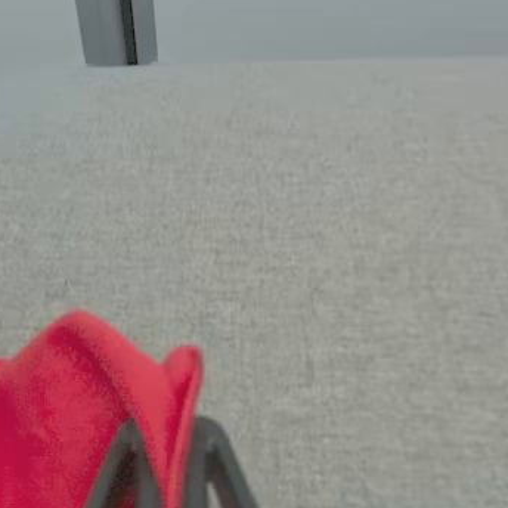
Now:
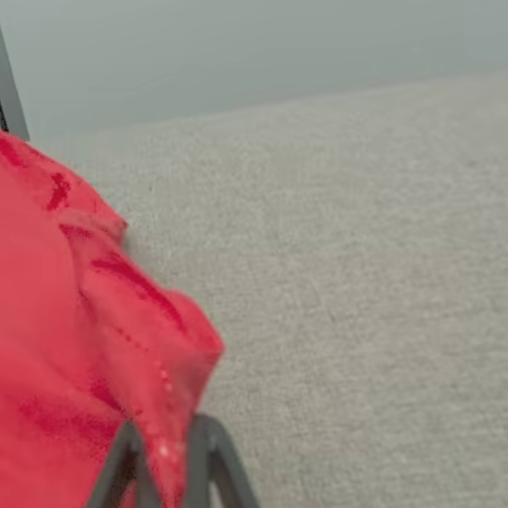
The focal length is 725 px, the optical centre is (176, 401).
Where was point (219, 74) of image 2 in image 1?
[381, 12]
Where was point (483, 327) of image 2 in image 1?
out of view
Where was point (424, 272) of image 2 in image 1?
out of view
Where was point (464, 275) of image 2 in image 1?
out of view
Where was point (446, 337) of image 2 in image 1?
out of view
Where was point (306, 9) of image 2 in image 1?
out of view
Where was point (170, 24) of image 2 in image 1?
out of view
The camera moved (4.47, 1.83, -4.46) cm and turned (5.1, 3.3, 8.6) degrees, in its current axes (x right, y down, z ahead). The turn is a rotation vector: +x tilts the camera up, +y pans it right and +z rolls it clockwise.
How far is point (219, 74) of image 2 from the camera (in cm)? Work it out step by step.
Same point in image 1: (381, 12)
Lens distortion: small
Without the rotation = (381, 12) rotated by (-5.1, -3.3, -8.6) degrees = (277, 74)
Parallax in x = 277 - 219 = 58 px
Pixels from centre = 277 - 176 = 101 px
Depth = (focal length × move right - pixels from centre × move ahead) / parallax = (725 × 4.47 - 101 × (-4.46)) / 58 = (3240.75 - (-450.46)) / 58 = 3691.21 / 58 = 63.6 cm
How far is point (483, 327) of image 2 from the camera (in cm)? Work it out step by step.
Same point in image 1: out of view, so can't triangulate
Depth ≈ 21.5 cm
